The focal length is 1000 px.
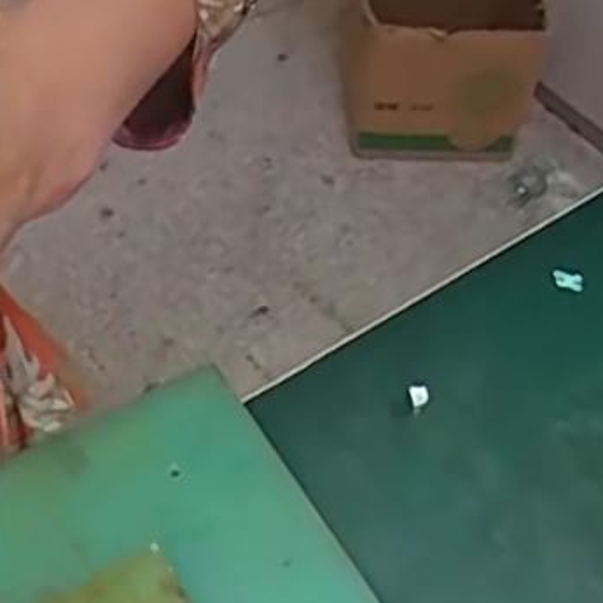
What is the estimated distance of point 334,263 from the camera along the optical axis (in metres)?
1.325

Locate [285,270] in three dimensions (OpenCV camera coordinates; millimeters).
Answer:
(-20, -41, 1299)

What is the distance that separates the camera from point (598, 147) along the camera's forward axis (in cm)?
145.2

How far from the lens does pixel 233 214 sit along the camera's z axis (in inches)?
53.18

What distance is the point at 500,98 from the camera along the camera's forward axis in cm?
133.8

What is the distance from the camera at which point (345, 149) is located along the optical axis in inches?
54.92

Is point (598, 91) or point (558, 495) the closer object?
point (558, 495)

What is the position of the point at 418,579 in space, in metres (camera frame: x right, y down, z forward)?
(0.035, 0.083, 0.304)

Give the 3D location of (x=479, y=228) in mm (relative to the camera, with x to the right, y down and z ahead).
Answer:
(246, -101, 1375)

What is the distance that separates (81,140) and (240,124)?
1.163m

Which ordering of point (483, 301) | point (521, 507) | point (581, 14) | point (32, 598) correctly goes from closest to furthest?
1. point (32, 598)
2. point (521, 507)
3. point (483, 301)
4. point (581, 14)

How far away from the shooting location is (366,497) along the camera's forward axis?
1.049 ft

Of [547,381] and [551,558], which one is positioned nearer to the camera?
[551,558]

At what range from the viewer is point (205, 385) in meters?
0.332

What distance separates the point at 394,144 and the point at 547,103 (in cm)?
25.7

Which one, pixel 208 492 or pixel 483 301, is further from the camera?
pixel 483 301

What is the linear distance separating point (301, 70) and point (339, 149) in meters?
0.132

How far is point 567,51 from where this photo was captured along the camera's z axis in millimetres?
1358

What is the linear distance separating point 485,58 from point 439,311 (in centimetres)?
97.2

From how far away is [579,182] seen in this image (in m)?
1.370

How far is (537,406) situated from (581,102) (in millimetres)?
1139

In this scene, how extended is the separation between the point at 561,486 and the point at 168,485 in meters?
0.126

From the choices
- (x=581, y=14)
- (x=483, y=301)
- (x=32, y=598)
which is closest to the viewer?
(x=32, y=598)
